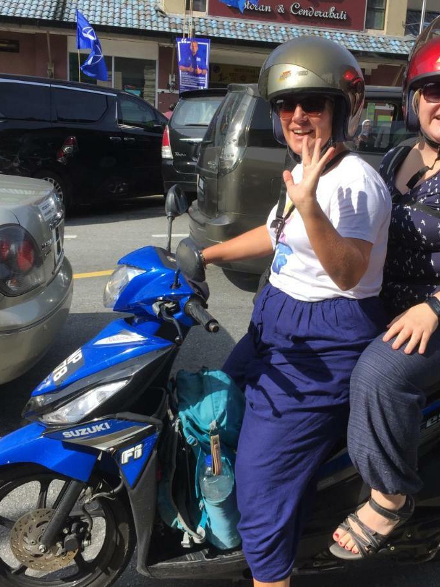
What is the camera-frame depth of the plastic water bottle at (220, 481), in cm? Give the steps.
Opposite edges: (222, 457), (221, 502)
Real size across the view ≈ 13.8 cm
Apparent size = sqrt((222 - 221)^2 + (502 - 457)^2) = 45 px
Focal length ≈ 650 px
Distance from the camera = focal length * real size / apparent size = 650 * 13.8 / 45 = 199.3 cm
